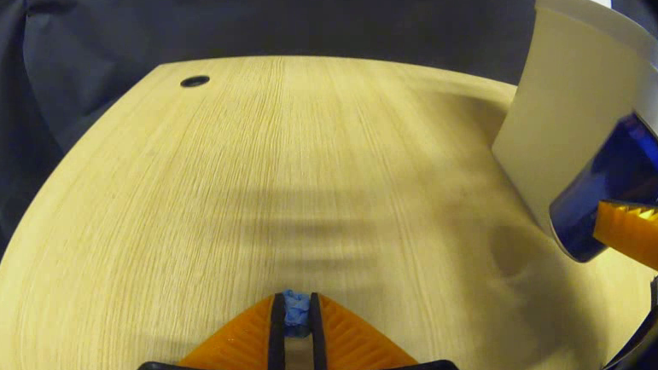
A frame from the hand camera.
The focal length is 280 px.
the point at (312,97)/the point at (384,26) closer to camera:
the point at (312,97)
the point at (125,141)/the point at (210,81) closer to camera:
the point at (125,141)
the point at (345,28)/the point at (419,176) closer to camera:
the point at (419,176)
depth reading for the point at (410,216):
232 mm
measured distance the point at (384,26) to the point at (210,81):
348 mm
